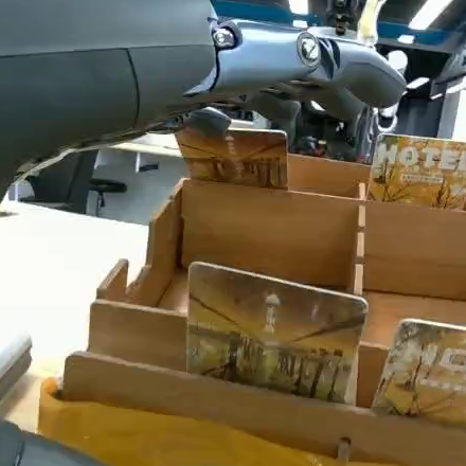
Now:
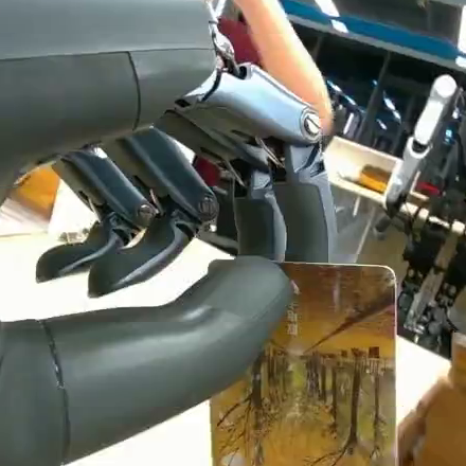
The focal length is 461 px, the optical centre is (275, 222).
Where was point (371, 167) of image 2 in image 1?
hidden
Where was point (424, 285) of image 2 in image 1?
hidden
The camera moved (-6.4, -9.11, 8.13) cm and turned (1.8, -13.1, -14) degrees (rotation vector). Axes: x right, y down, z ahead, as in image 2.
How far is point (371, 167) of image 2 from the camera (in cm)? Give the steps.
Match in image 1: hidden, so can't triangulate
Depth ≈ 287.6 cm
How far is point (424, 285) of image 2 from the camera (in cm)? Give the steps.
Match in image 1: hidden, so can't triangulate
Depth ≈ 216.7 cm
